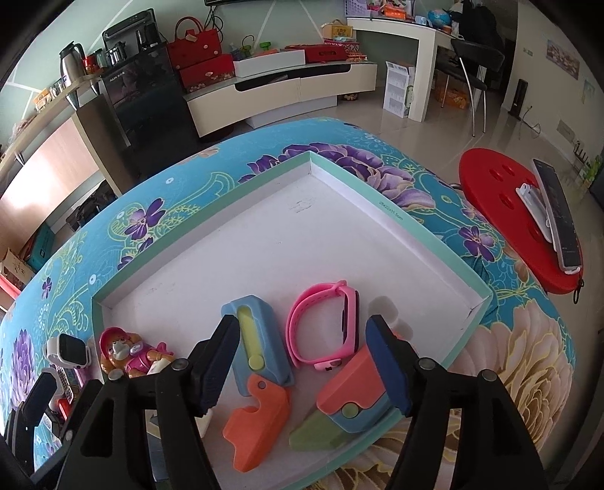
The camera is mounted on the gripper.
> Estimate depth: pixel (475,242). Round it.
7 inches
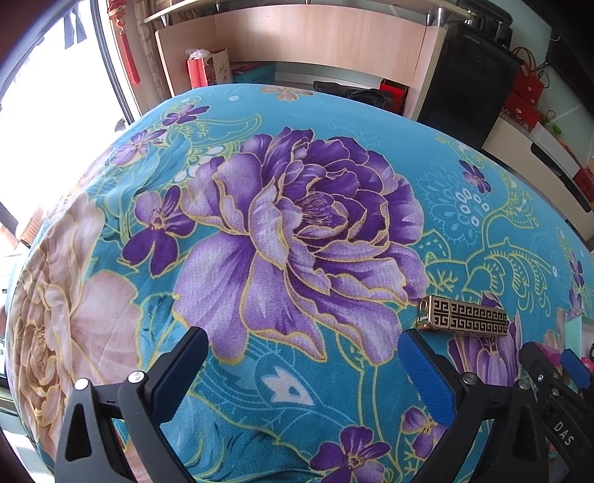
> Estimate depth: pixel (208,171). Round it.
7 inches
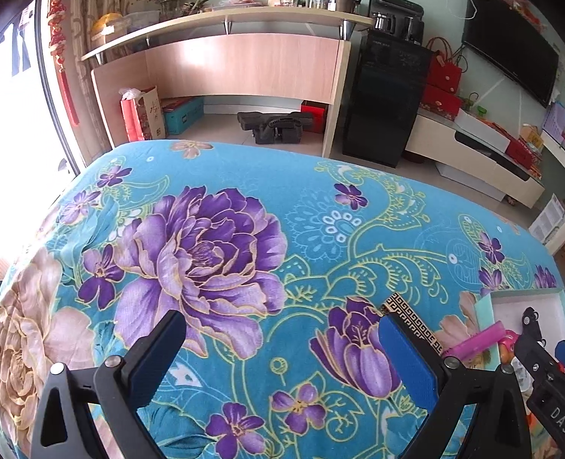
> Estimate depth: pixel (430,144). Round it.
41 inches
